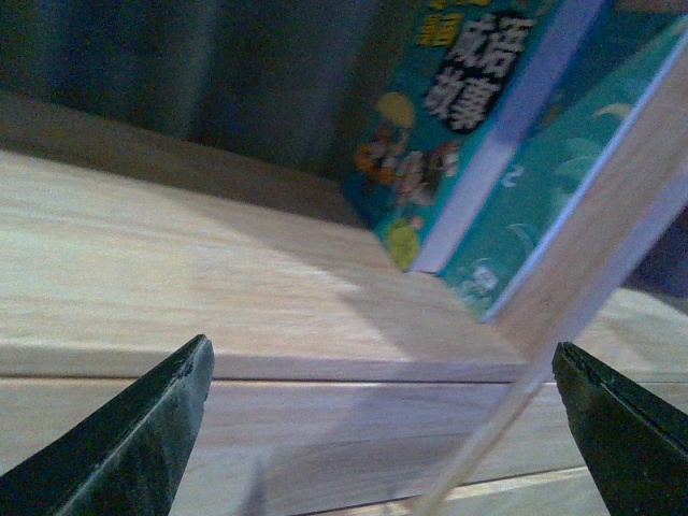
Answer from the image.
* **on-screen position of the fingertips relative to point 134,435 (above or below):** above
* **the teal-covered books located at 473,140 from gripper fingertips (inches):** 9.7
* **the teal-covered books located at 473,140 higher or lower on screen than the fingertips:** higher
